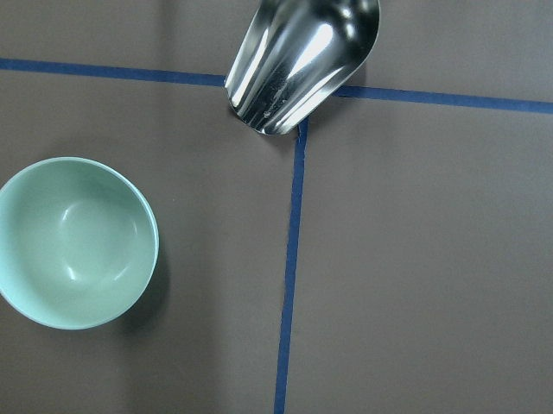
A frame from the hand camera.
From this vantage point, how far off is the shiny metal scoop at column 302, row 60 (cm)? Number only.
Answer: 34.1
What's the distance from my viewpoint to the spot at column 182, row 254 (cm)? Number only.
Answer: 37.6
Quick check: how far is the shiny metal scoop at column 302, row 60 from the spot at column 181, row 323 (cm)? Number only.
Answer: 26.4
